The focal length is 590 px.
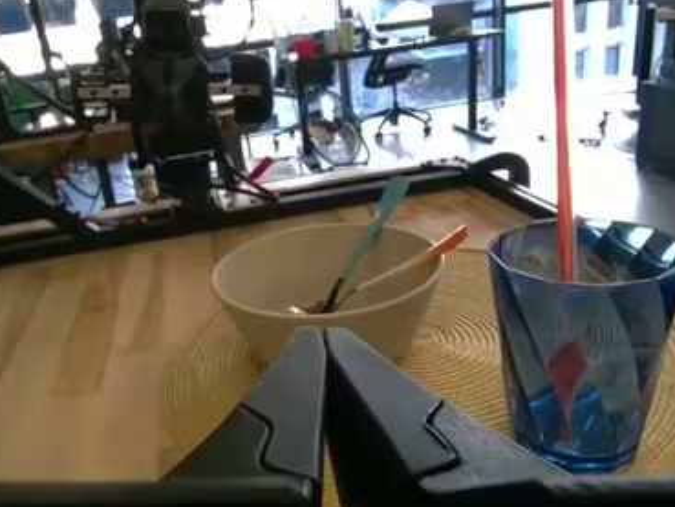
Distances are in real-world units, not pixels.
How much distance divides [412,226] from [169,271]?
28.1 centimetres

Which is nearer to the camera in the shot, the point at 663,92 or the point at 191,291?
the point at 191,291

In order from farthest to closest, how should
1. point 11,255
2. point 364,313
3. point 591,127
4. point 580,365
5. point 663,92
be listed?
1. point 591,127
2. point 663,92
3. point 11,255
4. point 364,313
5. point 580,365

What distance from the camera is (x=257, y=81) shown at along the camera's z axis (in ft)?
1.89

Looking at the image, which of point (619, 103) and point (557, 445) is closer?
point (557, 445)

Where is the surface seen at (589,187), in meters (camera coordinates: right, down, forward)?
(1.458, -0.384, 3.615)

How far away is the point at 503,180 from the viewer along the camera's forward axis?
0.77 metres

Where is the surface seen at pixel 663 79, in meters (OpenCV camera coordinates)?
(1.850, -0.995, 3.580)

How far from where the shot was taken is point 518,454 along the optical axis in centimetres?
6.5

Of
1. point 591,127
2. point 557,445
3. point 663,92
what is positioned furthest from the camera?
point 591,127

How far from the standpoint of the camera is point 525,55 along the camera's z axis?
5.04 meters

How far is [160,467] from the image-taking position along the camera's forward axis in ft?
1.13

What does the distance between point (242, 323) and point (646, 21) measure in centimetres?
448.8

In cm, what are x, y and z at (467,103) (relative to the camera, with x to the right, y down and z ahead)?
(107.2, -126.1, 512.6)

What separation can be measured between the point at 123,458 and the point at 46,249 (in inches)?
17.33

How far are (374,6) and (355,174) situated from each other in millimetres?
4237

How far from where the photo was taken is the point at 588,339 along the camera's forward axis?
27.8 centimetres

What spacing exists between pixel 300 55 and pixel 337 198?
3949 mm

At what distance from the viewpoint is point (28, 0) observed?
412.6 centimetres

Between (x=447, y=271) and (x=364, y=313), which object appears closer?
(x=364, y=313)

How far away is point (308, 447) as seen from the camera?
0.211 feet

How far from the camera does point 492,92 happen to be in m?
5.14

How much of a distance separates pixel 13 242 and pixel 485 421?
2.054ft
